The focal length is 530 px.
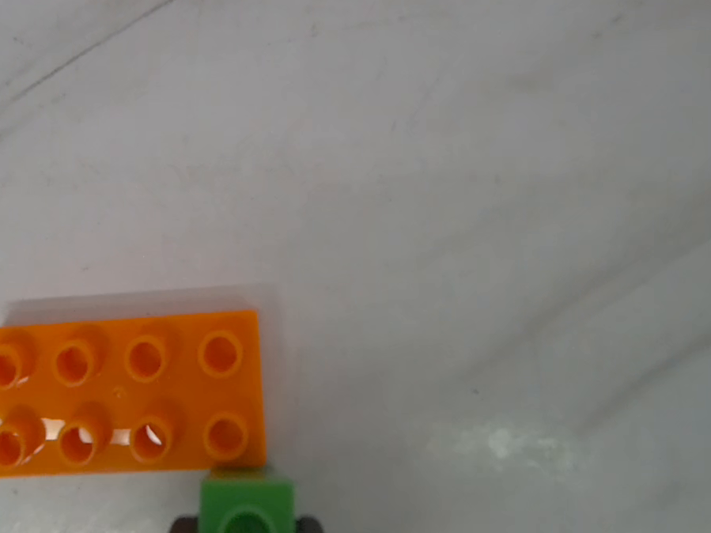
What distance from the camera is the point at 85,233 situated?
0.116 metres

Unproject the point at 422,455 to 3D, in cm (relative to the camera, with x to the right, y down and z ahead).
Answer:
(1.4, 4.0, 12.8)

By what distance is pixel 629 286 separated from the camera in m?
0.133

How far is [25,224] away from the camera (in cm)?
11.4

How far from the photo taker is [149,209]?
119 millimetres

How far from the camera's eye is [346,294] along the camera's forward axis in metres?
0.125

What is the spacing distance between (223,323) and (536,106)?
8.4 centimetres

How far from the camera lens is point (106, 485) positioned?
11.8cm

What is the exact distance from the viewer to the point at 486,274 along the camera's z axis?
0.129 metres

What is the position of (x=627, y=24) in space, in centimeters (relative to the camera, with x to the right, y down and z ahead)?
(5.9, -5.1, 13.3)

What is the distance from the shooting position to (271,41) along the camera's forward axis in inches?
4.82

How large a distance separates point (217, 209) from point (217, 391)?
1.55 inches

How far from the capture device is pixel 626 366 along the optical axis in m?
0.133

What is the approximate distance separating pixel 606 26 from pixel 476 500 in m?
0.104

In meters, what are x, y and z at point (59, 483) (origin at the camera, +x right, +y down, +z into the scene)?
(-0.071, 0.049, 0.116)

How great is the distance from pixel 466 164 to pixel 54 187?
97 mm

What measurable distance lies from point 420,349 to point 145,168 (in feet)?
0.247

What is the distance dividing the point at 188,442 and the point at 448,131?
0.284ft

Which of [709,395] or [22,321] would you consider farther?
[709,395]
